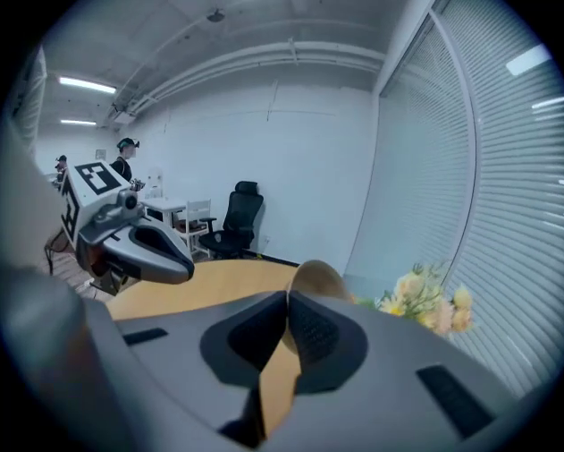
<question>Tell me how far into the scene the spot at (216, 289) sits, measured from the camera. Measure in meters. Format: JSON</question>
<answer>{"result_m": 0.46}</answer>
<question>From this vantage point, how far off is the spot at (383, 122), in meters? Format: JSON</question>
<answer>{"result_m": 0.93}</answer>
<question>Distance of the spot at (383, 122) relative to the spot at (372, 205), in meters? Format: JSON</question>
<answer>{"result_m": 0.88}</answer>
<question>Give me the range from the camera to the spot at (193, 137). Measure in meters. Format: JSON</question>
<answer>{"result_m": 1.93}</answer>
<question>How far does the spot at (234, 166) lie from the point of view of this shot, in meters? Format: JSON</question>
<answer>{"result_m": 1.85}</answer>
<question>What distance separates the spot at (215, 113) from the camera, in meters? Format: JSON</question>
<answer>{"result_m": 1.75}</answer>
